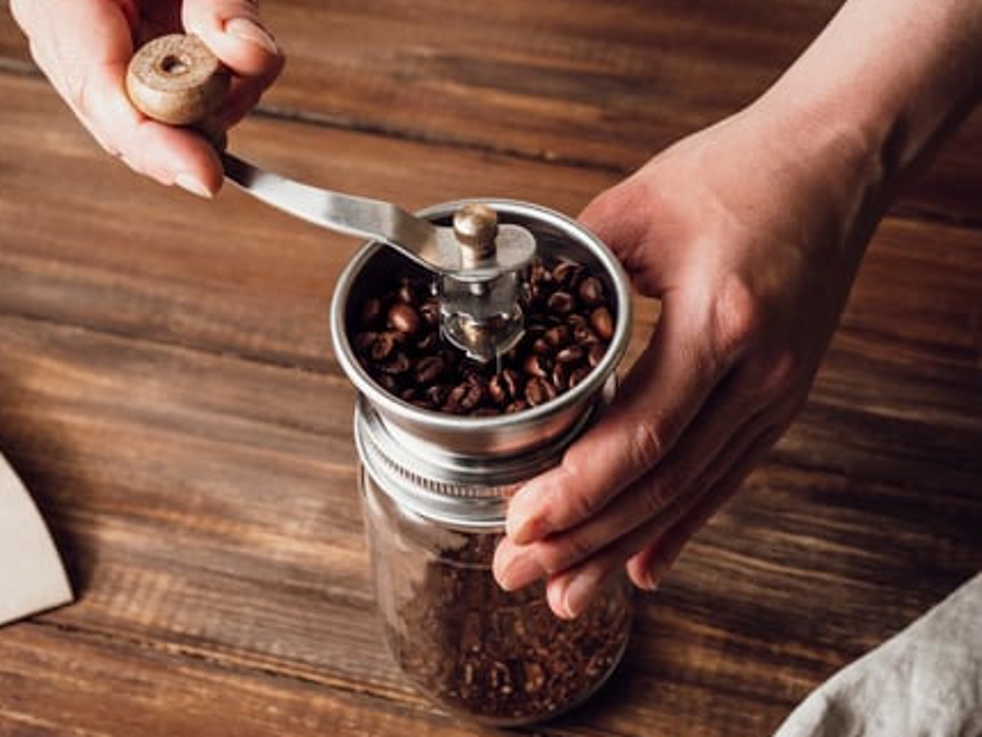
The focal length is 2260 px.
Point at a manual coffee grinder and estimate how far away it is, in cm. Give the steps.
Pixel: (452, 406)
Opposite edges: (198, 42), (568, 708)
Size in the image = √((568 - 198)² + (708 - 42)²) = 762 px
Real size ≈ 20.4 cm
Distance from the camera = focal length × real size / size in the image = 2260 × 20.4 / 762 = 60.5 cm
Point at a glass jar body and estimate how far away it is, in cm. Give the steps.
Pixel: (481, 621)
Opposite edges: (367, 539), (594, 692)
Size in the image = √((594 - 367)² + (692 - 539)²) = 274 px
Real size ≈ 8.3 cm
Distance from the camera = focal length × real size / size in the image = 2260 × 8.3 / 274 = 68.5 cm
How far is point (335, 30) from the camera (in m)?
0.90
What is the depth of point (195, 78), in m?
0.58
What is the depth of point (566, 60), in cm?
88.2
